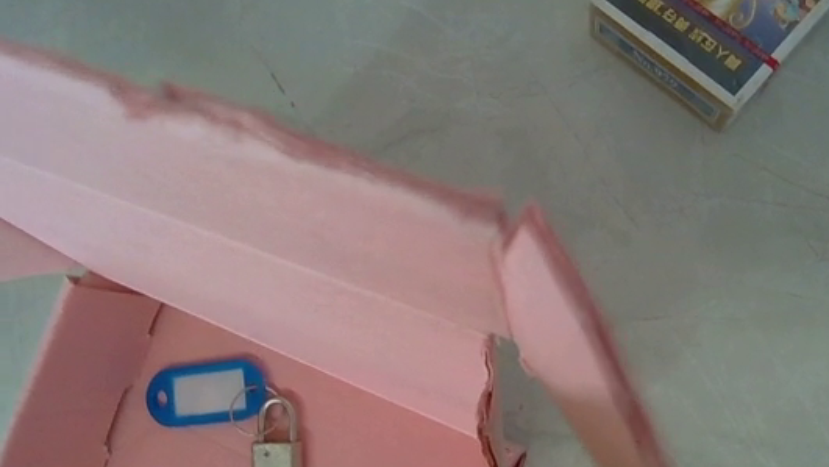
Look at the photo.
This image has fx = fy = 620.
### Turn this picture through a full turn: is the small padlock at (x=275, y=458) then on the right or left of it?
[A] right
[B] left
[B] left

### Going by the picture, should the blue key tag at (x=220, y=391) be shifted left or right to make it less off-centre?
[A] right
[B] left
[A] right

